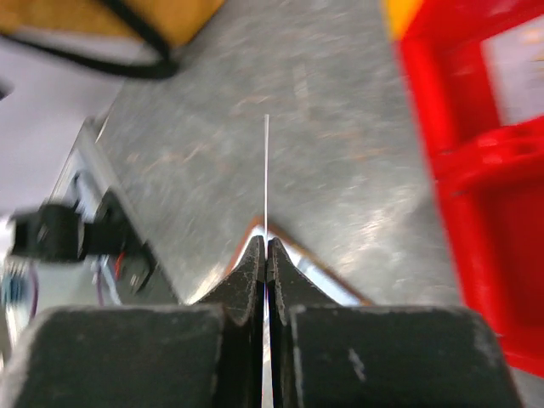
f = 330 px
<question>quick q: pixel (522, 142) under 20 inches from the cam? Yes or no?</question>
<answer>Yes</answer>
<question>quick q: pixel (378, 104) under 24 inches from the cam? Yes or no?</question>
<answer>Yes</answer>
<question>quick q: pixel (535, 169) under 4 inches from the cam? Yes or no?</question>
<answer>No</answer>
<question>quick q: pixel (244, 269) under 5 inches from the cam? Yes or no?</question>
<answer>Yes</answer>
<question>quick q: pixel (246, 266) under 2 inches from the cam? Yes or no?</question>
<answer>No</answer>
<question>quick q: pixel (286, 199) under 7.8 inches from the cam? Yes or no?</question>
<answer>No</answer>
